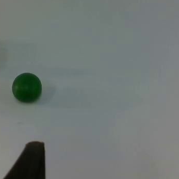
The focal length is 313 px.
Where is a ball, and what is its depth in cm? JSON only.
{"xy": [27, 87], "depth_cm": 44.4}
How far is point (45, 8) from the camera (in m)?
0.608
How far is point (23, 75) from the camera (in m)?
0.454
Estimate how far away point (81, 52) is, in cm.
53.2
